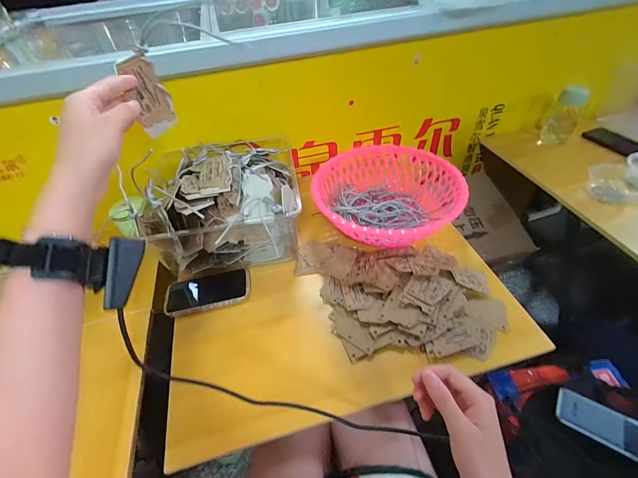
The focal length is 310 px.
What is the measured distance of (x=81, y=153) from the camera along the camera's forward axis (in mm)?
272

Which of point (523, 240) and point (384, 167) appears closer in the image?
point (384, 167)

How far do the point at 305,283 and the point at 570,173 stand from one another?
0.843 m

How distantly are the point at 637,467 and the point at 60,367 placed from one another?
0.655 m

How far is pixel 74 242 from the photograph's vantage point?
26.4 centimetres

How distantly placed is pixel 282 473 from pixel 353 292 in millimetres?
299

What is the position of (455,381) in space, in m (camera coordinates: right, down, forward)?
(0.142, 0.148, 0.323)

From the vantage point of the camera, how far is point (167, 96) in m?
0.405

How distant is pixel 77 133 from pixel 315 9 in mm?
2328

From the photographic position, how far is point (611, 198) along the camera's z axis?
740 mm

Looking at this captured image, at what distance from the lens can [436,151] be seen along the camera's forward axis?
955 mm

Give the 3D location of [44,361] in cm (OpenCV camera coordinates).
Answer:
(-21.7, 9.7, 24.6)

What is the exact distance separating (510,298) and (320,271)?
1.139 ft

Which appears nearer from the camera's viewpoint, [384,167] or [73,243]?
[73,243]

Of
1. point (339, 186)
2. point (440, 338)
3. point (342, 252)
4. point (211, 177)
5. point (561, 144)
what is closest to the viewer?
point (440, 338)

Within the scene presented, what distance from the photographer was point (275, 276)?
62.2 centimetres

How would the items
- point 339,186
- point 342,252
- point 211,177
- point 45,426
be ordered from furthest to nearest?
point 339,186 → point 342,252 → point 211,177 → point 45,426

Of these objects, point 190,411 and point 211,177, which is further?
point 211,177

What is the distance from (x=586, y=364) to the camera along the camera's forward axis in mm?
522

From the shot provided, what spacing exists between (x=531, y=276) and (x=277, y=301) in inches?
47.21

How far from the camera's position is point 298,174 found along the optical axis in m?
0.890

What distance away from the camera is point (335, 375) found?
482 millimetres

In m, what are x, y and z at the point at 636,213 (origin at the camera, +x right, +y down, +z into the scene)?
(0.723, -0.058, 0.711)
